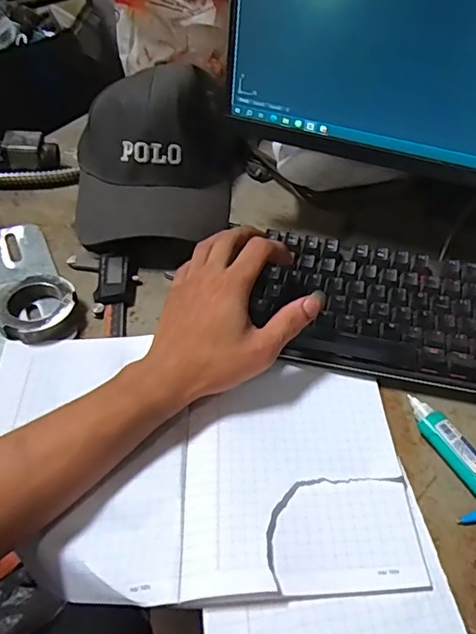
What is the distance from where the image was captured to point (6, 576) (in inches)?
39.70

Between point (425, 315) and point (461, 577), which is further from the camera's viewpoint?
point (425, 315)

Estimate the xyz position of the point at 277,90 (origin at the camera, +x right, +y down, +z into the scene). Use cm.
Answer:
(3.8, -21.7, 47.9)

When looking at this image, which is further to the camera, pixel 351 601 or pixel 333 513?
pixel 333 513

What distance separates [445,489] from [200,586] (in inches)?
7.24

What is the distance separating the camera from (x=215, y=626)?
315mm

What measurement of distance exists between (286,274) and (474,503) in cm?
23.3

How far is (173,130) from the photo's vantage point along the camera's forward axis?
527 millimetres

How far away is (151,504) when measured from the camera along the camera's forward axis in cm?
35.8

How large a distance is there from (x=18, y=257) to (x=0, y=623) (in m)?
0.748

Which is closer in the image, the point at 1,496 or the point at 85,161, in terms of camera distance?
the point at 1,496

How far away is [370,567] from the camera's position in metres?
0.329

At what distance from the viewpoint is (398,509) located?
1.167ft

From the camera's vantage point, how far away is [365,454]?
381 mm

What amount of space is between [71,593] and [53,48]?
817mm

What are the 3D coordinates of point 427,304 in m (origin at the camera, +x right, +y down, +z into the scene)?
(0.167, -0.011, 0.442)

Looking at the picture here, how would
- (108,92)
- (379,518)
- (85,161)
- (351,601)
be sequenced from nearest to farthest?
(351,601)
(379,518)
(108,92)
(85,161)

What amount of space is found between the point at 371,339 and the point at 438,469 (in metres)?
0.112

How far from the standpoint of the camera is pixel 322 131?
46.8 centimetres

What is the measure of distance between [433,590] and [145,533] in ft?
0.610

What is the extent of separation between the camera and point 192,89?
55.6 cm

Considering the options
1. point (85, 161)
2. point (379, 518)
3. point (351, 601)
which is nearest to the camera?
point (351, 601)

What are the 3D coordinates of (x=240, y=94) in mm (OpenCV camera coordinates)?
(4, -211, 476)
